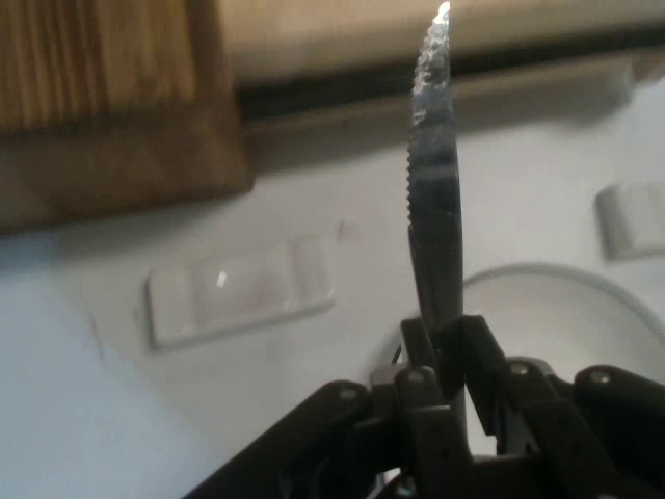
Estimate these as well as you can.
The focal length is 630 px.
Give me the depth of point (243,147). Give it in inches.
13 in

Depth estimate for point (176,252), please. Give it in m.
0.39 m

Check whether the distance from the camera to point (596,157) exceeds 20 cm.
Yep

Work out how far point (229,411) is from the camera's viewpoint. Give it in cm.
36 cm

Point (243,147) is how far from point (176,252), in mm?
87 mm

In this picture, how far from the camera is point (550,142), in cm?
42 cm

